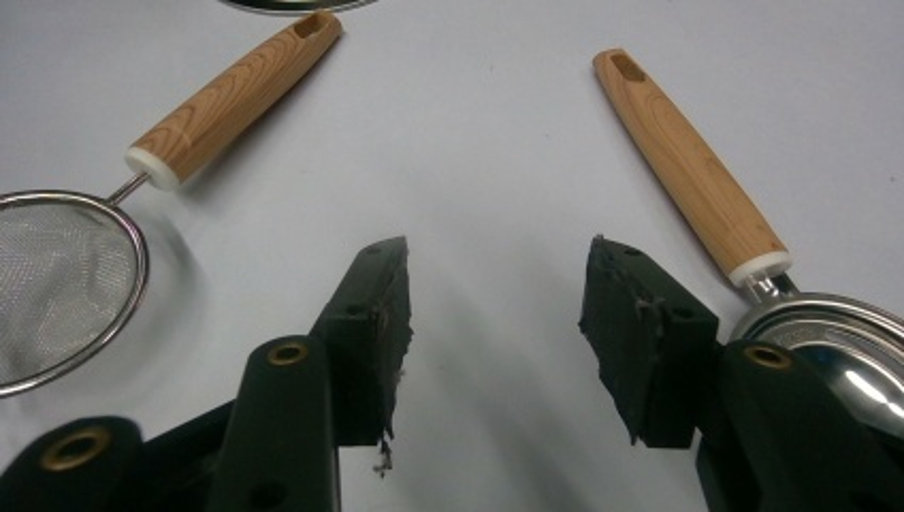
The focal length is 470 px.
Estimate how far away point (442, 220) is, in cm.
18.1
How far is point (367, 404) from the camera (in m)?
0.07
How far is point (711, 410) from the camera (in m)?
0.07
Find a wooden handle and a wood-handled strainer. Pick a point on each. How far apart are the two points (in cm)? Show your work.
Wooden handle: pixel (745, 248), depth ≈ 15.2 cm
Wood-handled strainer: pixel (830, 327), depth ≈ 14.5 cm
Gap in the image plane ≈ 3.4 cm
Depth gap = 15.2 - 14.5 = 0.7 cm
Distance = √(gap in the image plane² + depth gap²) = √(3.4² + 0.7²) = 3.5 cm
